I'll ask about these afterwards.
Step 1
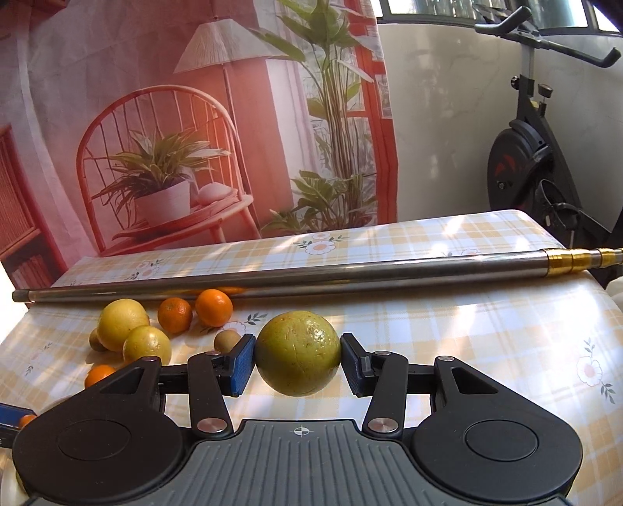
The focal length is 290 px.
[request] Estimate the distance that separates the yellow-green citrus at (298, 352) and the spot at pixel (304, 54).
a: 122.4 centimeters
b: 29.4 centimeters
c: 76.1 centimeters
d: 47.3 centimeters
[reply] c
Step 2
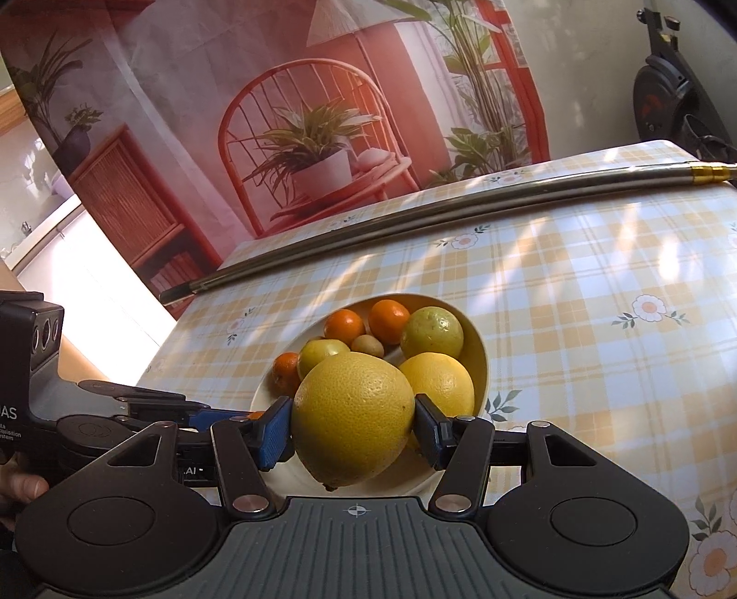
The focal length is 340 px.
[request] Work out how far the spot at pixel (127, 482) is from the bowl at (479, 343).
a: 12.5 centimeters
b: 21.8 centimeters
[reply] b
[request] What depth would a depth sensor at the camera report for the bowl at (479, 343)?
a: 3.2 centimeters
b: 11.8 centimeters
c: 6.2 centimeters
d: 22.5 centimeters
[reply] d
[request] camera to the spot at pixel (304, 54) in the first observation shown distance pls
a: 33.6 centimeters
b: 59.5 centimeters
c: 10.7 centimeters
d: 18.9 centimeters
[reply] b
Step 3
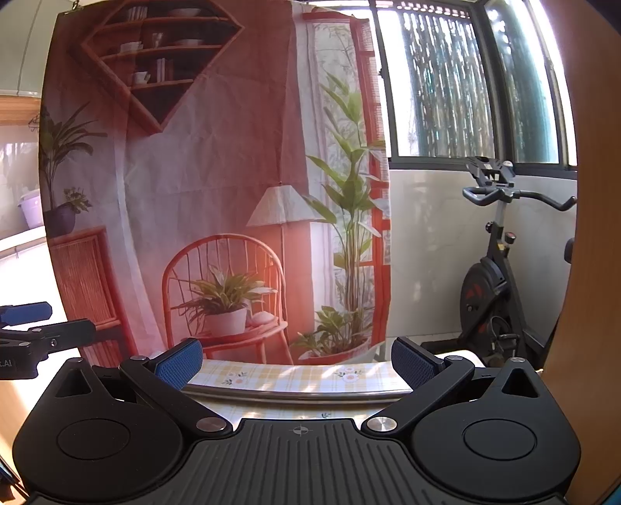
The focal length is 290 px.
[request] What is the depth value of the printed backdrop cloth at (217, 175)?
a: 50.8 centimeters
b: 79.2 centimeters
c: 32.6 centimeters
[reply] b
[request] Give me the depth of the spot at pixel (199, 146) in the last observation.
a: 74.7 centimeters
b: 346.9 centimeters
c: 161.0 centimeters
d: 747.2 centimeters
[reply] a
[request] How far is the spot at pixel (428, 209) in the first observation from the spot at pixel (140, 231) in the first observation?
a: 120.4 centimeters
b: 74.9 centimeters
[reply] a
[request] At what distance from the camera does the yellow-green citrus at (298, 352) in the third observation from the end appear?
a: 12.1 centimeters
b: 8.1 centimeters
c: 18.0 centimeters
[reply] a
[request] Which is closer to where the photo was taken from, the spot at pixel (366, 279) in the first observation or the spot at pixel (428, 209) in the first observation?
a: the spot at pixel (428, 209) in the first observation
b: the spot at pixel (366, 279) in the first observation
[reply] b
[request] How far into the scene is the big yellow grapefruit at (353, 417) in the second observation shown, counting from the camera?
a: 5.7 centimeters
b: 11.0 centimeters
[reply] b
